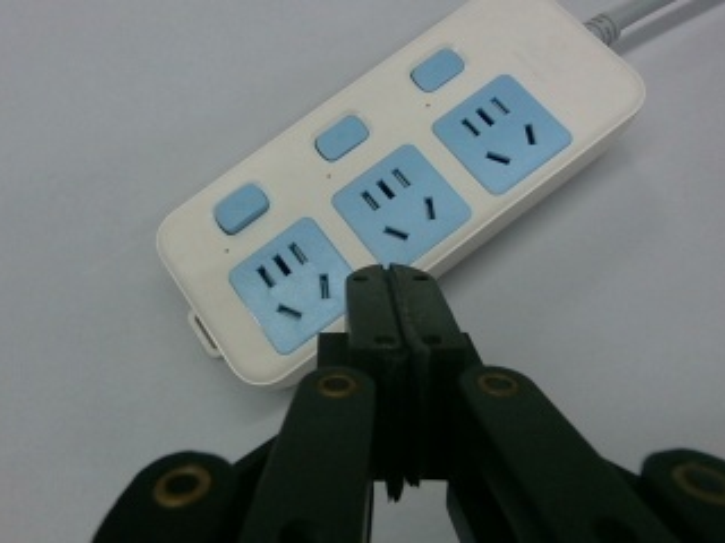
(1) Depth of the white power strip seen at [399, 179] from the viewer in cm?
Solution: 16.3 cm
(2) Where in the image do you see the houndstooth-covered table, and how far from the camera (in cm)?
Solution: I can't see the houndstooth-covered table here.
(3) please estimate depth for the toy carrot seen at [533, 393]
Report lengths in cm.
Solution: There isn't a toy carrot in this view.
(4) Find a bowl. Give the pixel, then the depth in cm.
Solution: I'd need a view that shows the bowl, and this one doesn't.
